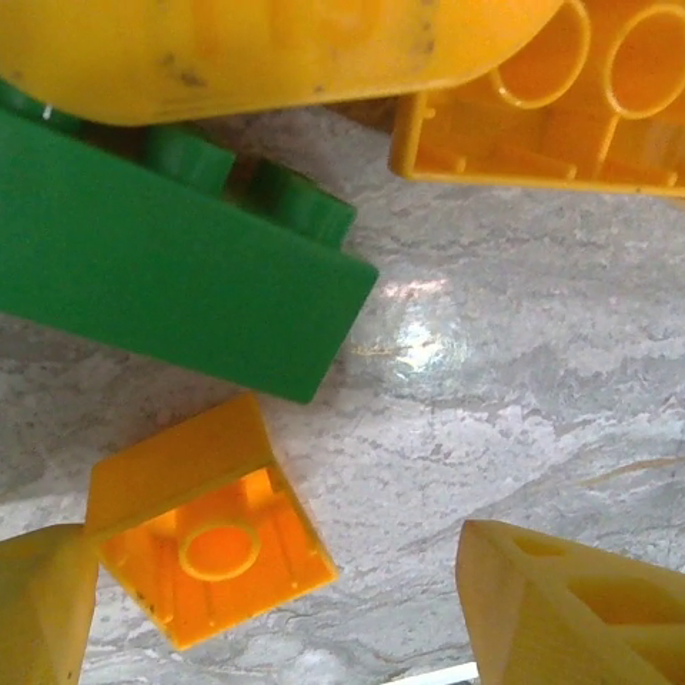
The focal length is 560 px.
left or right for the yellow sloped plastic brick at pixel <127, 63>

Left.

Please report the left/right offset of the orange lego at pixel <197, 521> from the gripper.

Left: 1.2 cm.

Camera distance of the orange lego at pixel <197, 521>?

9.1 cm.

